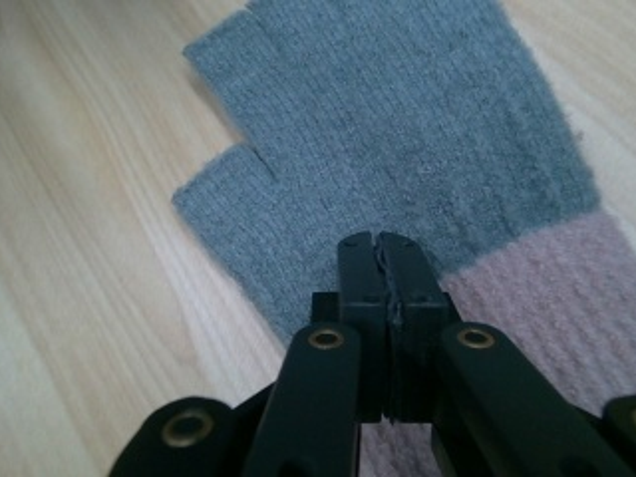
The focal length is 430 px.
From where the picture was taken, point (613, 285) is about 10.9 cm away.
A string stretched from point (513, 366) to point (613, 285) would measure 6.9 cm.
Looking through the camera, point (183, 285) is about 13.0 cm away.
In the depth comparison of point (513, 366) and point (412, 84), the closer one is point (513, 366).
The distance between the lens and point (370, 106) is 12.4 cm.
A straight line from point (412, 84) to point (183, 285) would be 9.0 cm long.
